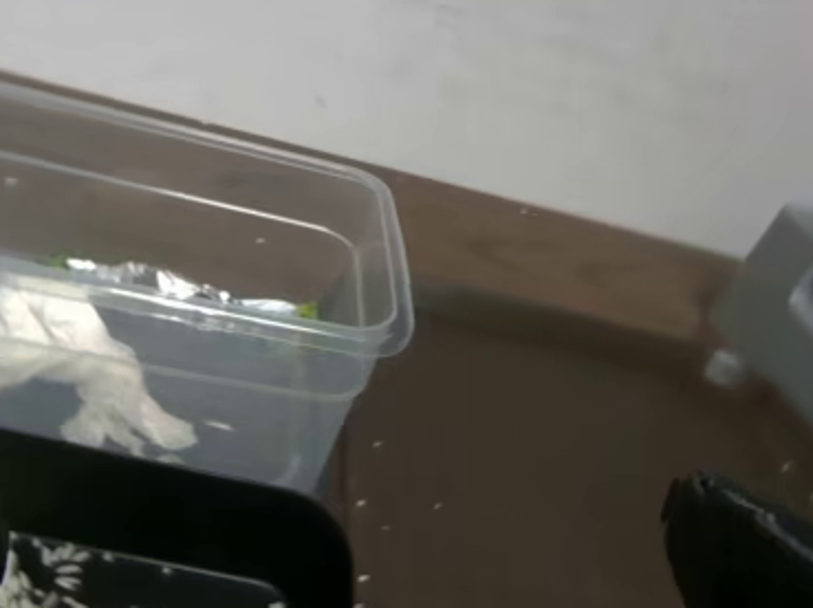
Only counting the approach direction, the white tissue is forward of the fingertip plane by 4.9 inches.
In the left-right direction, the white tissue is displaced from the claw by 3.5 inches to the left.
